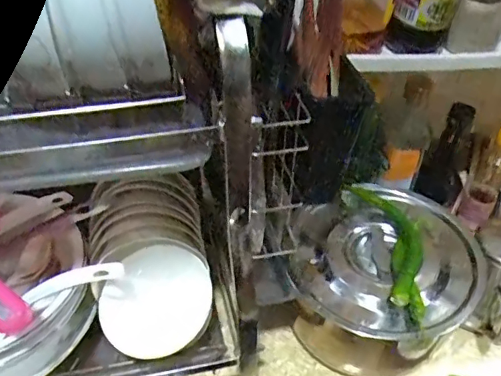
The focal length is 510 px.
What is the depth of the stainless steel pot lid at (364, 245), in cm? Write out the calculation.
Opposite edges: (289, 263), (486, 263)
True span ≈ 22.6 cm
Span in pixels = 486 − 289 = 197 px
Depth = focal length × true span / span in pixels = 510 × 22.6 / 197 = 58.5 cm
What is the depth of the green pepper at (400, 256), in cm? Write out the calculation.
Opposite edges: (363, 186), (418, 328)
True span ≈ 17.1 cm
Span in pixels = √((418 − 363)² + (328 − 186)²) = 152 px
Depth = focal length × true span / span in pixels = 510 × 17.1 / 152 = 57.4 cm
